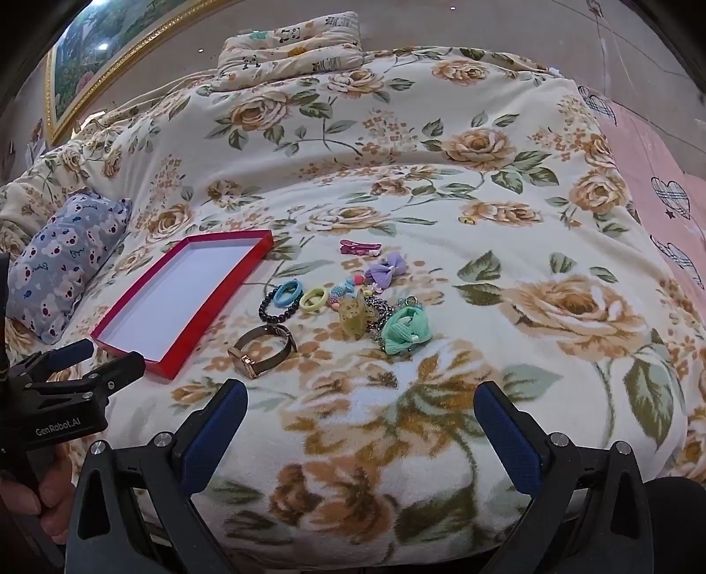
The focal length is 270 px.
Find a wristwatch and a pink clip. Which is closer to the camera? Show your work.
Wristwatch: pixel (253, 369), depth ≈ 21.2 cm
Pink clip: pixel (349, 247), depth ≈ 37.0 cm
Depths: 21.2 < 37.0
Answer: wristwatch
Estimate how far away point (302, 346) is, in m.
0.23
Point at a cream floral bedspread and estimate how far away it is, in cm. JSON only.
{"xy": [474, 162], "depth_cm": 56.1}
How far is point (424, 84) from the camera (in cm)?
51.9
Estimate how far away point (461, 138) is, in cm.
55.3
